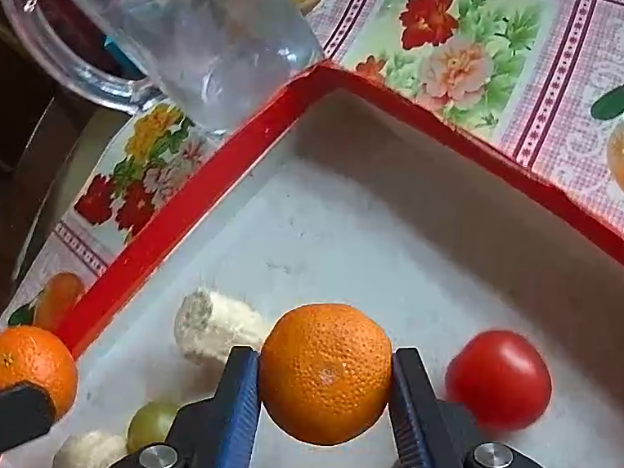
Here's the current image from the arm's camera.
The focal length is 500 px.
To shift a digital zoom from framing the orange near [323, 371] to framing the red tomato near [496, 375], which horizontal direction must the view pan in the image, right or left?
Right
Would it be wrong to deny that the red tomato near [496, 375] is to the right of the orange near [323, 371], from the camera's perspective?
Yes
